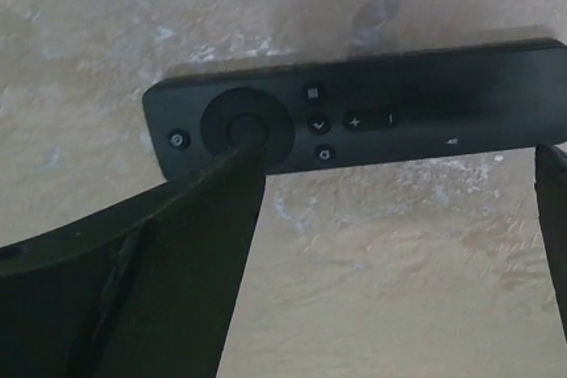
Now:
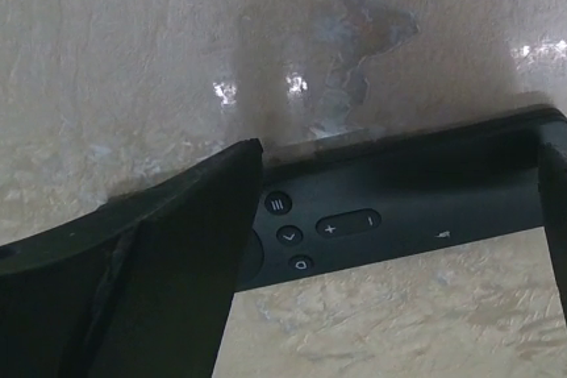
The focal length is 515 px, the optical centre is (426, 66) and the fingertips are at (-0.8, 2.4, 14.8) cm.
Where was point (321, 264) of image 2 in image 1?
[342, 156]
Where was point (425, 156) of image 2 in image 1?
[444, 65]
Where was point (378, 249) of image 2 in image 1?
[393, 149]
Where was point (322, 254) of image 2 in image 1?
[344, 147]
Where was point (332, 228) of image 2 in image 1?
[356, 121]
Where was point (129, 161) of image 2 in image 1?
[188, 46]
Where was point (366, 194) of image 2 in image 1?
[389, 95]
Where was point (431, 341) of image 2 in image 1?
[426, 258]
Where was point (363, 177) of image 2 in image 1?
[389, 77]
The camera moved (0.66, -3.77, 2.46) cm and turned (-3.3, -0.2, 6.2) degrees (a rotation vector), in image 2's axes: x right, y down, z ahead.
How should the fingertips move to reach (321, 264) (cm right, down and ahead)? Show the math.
In image 1: (342, 156)
Lens distortion: small
With the camera's turn undone = (342, 156) rotated by (3.3, 0.2, -6.2) degrees = (353, 134)
Parallax in y = 134 - 264 = -130 px
Pixels from centre = 134 - 66 = 68 px
Depth = (focal length · move down - pixels from centre · move ahead) / parallax = (515 · (-3.77) - 68 · 2.46) / (-130) = (-1941.55 - 167.28) / (-130) = -2108.83 / (-130) = 16.2 cm
Right of the camera = (x - centre x) · depth / focal length = (321 - 426) · 16.2 / 515 = -3.3 cm
Down from the camera = (y - centre y) · depth / focal length = (264 - 66) · 16.2 / 515 = 6.2 cm
Offset = (right, down, depth) - fingertips = (-3.3, 6.2, 16.2) - (-0.8, 2.4, 14.8) = (-2.5, 3.8, 1.4) cm
Between the fingers? no
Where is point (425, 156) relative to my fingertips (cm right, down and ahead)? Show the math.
In image 1: (444, 65)
Lens distortion: small
With the camera's turn undone = (444, 65) rotated by (3.3, 0.2, -6.2) degrees = (444, 33)
Parallax in y = 33 - 156 = -123 px
Pixels from centre = 33 - 66 = -33 px
Depth = (focal length · move down - pixels from centre · move ahead) / parallax = (515 · (-3.77) - (-33) · 2.46) / (-123) = (-1941.55 - (-81.18)) / (-123) = -1860.37 / (-123) = 15.1 cm
Right of the camera = (x - centre x) · depth / focal length = (425 - 426) · 15.1 / 515 = 0.0 cm
Down from the camera = (y - centre y) · depth / focal length = (156 - 66) · 15.1 / 515 = 2.6 cm
Offset = (right, down, depth) - fingertips = (0.0, 2.6, 15.1) - (-0.8, 2.4, 14.8) = (0.8, 0.2, 0.3) cm
Between the fingers? yes
